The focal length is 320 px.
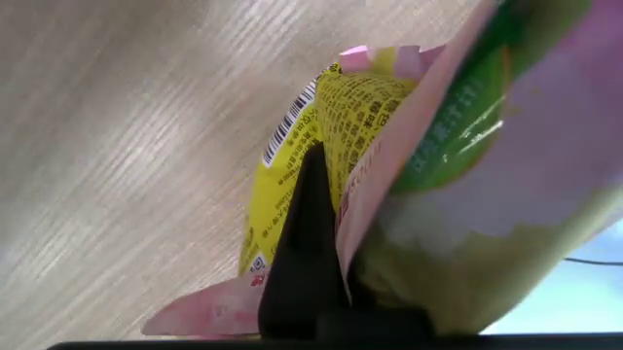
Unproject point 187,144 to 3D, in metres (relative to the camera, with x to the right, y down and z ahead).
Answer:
(-0.073, -0.016, 0.188)

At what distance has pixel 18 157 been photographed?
19.1cm

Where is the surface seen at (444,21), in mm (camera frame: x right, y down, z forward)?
(71, -79, 169)

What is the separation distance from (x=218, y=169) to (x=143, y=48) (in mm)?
77

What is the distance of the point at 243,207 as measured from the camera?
200 millimetres

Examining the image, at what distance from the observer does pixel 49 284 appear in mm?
217

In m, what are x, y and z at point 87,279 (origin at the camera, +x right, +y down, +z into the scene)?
(-0.153, 0.075, 0.216)

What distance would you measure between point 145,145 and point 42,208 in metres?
0.08

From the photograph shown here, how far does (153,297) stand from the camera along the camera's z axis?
22.0 cm

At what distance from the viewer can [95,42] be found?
6.75 inches

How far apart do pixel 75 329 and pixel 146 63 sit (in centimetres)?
19.9

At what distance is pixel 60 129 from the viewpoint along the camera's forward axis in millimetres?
186

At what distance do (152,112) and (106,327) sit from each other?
0.538 feet

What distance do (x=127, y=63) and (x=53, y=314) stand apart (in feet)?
0.62

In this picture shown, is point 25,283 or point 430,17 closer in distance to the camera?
point 430,17

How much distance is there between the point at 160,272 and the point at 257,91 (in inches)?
5.47

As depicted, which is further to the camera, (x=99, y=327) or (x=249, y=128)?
(x=99, y=327)

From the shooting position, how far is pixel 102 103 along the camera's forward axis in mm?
181

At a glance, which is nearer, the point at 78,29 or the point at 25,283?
the point at 78,29

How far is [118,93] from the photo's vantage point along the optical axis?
18.0 centimetres

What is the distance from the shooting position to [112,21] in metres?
0.17
